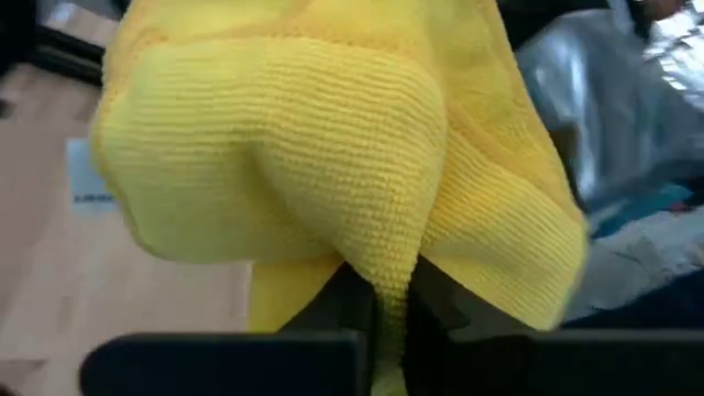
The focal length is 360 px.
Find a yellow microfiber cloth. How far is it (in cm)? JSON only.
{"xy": [321, 135], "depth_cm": 8.0}
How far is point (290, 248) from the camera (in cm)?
9.6
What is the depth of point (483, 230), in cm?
9.4
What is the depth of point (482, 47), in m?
0.106
